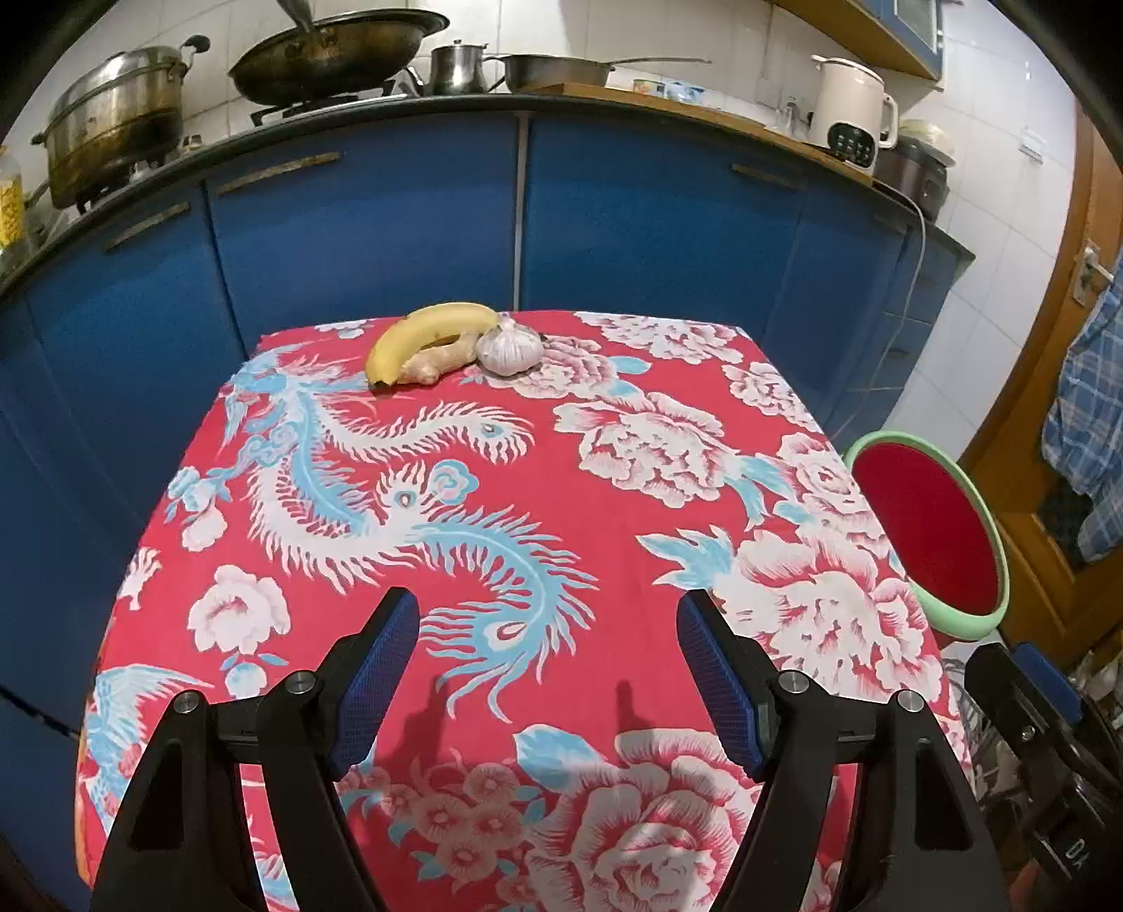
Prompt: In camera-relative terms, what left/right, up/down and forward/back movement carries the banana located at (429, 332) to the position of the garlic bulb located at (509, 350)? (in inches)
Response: 3.0 inches right / 1.1 inches down / 1.1 inches back

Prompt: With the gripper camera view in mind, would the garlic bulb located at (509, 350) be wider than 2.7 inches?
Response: No

